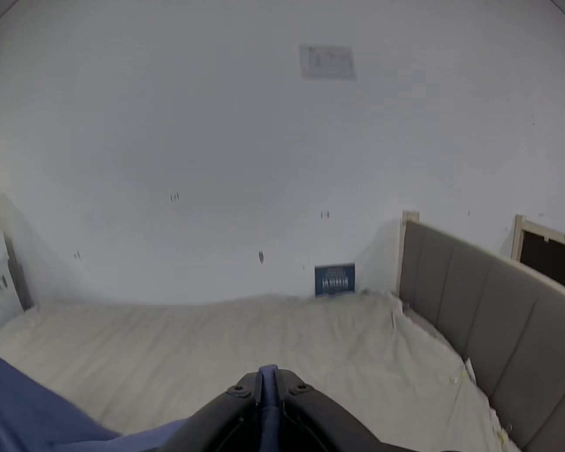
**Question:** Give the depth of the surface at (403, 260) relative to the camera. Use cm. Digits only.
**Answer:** 89.4

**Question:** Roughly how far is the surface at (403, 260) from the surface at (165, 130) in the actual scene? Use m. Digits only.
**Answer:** 1.090

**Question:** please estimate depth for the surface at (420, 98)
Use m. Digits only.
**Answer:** 0.910

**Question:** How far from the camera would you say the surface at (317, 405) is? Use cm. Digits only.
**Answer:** 6.7

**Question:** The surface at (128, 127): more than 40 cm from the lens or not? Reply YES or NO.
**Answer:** YES

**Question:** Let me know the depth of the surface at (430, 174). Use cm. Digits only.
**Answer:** 96.8

